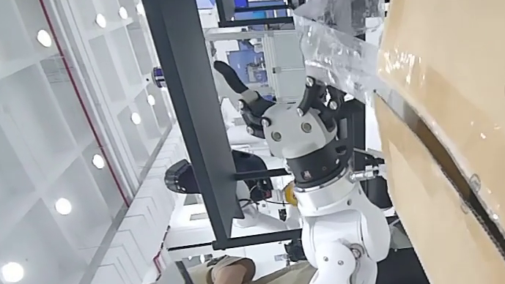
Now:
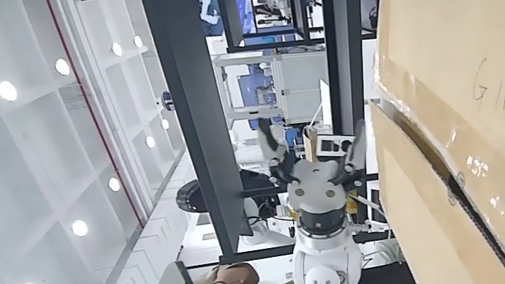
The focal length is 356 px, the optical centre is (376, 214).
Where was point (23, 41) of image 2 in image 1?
[3, 11]
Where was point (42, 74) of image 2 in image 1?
[23, 45]
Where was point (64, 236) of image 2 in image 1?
[47, 214]
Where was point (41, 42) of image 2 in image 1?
[22, 12]
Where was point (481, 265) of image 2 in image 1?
out of view
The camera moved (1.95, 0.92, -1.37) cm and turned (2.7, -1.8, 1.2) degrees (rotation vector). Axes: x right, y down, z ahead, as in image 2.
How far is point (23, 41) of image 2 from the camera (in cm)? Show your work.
Match in image 1: (3, 11)
Lens distortion: too large to triangulate
Estimated depth ≈ 380.4 cm
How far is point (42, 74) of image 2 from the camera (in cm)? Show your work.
Match in image 1: (23, 45)
Lens distortion: too large to triangulate
Estimated depth ≈ 403.0 cm
